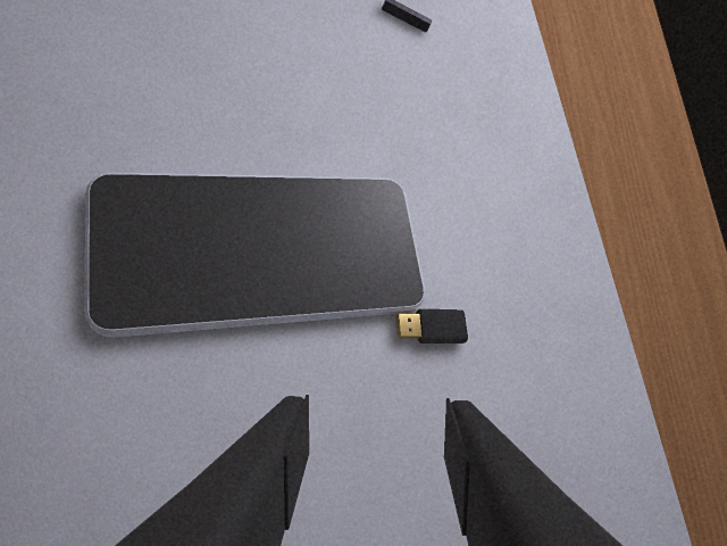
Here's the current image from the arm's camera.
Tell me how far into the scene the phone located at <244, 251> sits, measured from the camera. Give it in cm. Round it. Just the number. 24
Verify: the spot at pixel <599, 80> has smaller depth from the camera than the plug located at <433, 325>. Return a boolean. False
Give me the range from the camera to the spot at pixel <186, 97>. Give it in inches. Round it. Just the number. 10
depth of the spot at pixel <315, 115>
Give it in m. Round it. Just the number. 0.29
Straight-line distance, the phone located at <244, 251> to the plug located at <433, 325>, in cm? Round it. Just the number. 10
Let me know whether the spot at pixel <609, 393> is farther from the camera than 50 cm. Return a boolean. False
